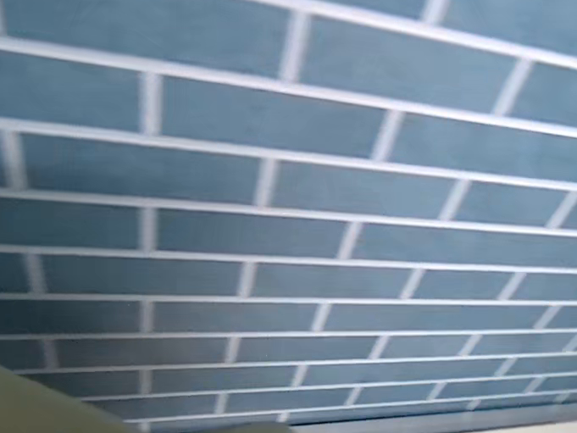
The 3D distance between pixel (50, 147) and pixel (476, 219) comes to 27cm.
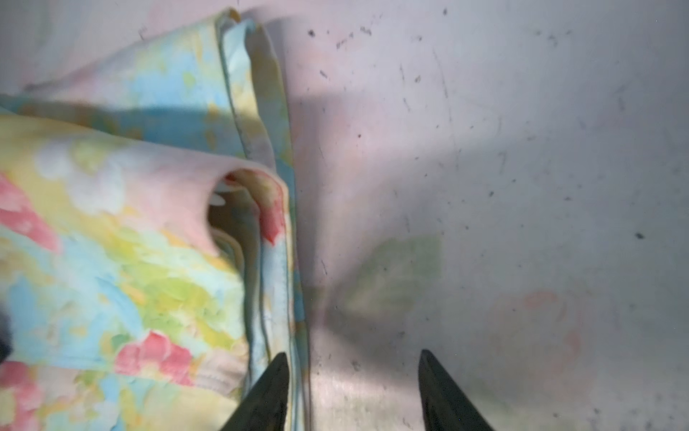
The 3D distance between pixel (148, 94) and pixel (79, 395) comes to 14cm.
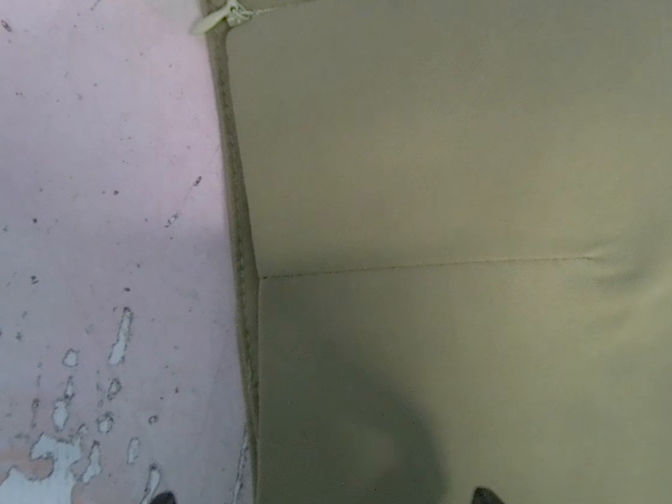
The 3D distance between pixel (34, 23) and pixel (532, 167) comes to 15cm.
